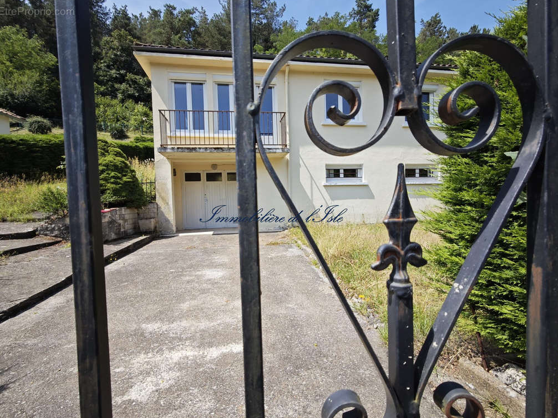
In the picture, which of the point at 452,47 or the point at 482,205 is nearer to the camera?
the point at 452,47

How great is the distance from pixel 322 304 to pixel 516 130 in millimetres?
2394

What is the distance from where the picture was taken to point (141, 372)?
2.00 m

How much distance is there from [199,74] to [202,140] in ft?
7.18

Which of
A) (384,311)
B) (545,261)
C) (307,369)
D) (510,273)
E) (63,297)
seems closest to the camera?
(545,261)

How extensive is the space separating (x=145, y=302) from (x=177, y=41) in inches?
1402

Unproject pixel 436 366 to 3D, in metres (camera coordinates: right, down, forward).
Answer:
(1.13, 1.13, 1.94)

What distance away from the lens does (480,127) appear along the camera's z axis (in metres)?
0.58

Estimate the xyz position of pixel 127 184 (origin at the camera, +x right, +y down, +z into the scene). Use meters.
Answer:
(-4.29, -0.68, 7.57)

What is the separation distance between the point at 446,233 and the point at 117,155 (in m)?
8.57

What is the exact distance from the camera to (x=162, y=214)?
8728 mm

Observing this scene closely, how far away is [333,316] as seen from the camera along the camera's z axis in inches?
114

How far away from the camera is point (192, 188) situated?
10.6m

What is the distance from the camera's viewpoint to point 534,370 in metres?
0.58

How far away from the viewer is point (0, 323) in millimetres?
2820

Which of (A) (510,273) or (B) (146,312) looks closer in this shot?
(A) (510,273)

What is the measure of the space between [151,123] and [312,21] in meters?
17.6

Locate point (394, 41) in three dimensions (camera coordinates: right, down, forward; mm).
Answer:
(235, -345, 568)

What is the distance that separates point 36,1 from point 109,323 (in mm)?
41066

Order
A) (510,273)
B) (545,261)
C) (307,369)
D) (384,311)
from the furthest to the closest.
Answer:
(384,311) → (307,369) → (510,273) → (545,261)

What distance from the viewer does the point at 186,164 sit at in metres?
10.3

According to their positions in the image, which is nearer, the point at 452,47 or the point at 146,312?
the point at 452,47

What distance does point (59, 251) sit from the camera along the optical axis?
5421 millimetres
